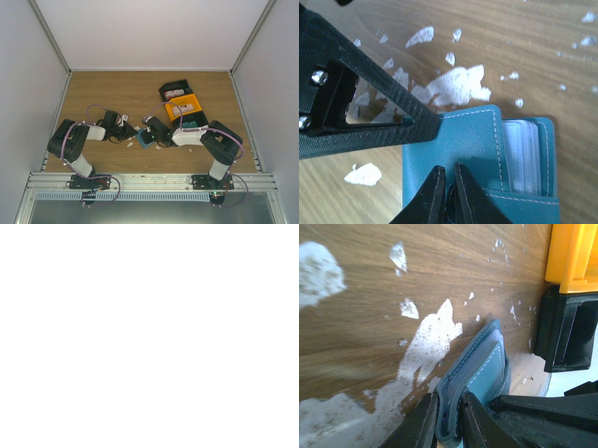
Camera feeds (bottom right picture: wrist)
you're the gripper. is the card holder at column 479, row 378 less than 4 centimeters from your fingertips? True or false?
True.
